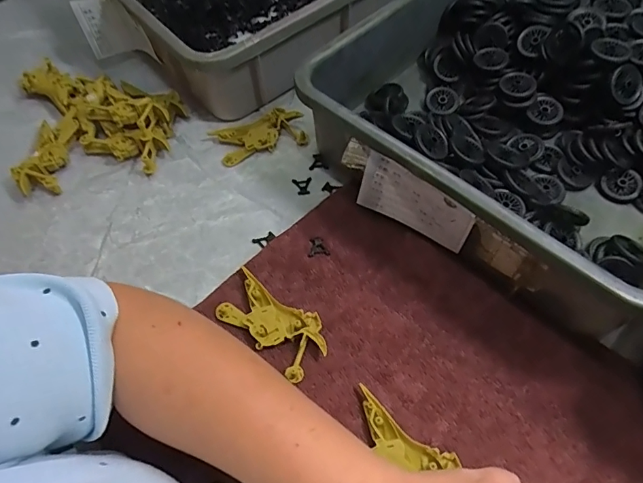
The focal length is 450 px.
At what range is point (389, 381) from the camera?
360mm

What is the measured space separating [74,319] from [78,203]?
10.97 inches

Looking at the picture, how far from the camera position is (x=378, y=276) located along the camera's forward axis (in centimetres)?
40.9

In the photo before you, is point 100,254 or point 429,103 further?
point 429,103

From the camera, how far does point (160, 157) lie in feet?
1.682

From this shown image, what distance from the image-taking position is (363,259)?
16.48 inches

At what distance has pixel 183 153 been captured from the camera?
0.517 metres

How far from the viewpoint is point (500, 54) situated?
1.658 ft

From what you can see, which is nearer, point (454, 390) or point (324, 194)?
point (454, 390)

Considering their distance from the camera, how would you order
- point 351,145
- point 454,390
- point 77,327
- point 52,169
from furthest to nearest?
point 52,169, point 351,145, point 454,390, point 77,327

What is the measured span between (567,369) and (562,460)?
0.223 feet

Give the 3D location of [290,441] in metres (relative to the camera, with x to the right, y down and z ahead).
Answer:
(-0.017, 0.111, 0.248)

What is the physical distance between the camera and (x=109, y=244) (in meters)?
0.454

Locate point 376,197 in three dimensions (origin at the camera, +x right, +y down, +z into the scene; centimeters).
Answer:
(5.2, -4.1, 41.6)

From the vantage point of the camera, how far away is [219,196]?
479 mm

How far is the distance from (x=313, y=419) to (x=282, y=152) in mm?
314

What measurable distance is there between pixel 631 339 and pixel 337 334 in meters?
0.246

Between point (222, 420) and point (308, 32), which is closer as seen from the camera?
point (222, 420)

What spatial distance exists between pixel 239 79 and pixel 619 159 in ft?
1.313

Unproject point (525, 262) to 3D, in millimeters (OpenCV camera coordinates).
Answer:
(160, 16, 352)

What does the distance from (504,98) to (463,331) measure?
272 mm

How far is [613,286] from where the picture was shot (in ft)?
0.965

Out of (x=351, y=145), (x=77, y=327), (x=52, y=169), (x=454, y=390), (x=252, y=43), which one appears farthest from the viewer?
(x=52, y=169)
